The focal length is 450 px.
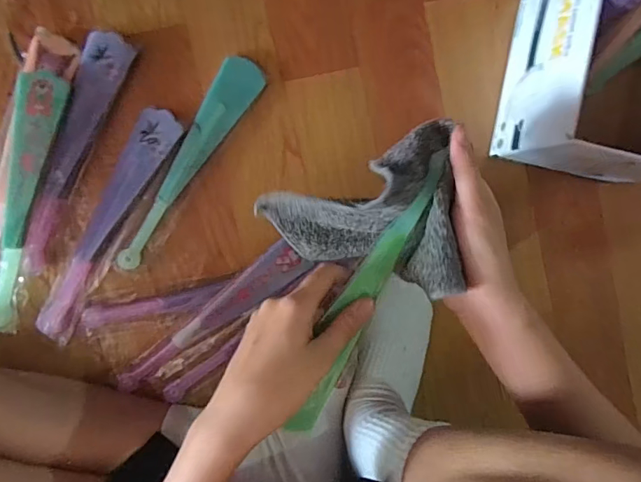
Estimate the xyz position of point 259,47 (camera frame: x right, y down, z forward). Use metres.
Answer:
(-0.061, -0.193, 0.448)

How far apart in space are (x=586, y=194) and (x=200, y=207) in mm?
431

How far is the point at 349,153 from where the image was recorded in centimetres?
47.2

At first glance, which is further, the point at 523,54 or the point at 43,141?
the point at 523,54

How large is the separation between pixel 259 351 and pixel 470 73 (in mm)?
382

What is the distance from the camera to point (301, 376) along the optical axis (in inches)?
11.35

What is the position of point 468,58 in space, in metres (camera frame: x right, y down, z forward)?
(0.161, -0.198, 0.486)

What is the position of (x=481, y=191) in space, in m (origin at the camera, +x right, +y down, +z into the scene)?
(0.114, -0.035, 0.319)

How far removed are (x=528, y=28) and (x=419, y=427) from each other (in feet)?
1.320

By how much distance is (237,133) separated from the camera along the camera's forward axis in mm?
451

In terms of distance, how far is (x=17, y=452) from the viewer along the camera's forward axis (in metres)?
0.365

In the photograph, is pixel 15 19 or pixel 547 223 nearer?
pixel 15 19

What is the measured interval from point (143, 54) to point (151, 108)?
0.052 meters

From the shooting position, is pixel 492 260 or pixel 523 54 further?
pixel 523 54

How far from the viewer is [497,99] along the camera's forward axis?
19.33 inches

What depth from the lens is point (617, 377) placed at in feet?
1.783

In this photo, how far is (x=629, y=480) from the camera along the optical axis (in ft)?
0.545

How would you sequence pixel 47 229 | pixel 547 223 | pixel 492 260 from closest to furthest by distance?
pixel 492 260
pixel 47 229
pixel 547 223

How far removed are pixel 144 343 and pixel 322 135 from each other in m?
0.281

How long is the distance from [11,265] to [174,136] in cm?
18.9

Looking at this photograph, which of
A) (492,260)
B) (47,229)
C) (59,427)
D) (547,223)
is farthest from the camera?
(547,223)

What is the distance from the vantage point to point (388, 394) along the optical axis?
429mm

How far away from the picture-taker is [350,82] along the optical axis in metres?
0.465
